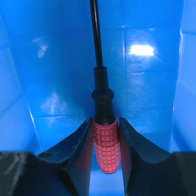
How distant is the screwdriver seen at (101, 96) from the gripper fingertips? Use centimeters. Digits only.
3.3
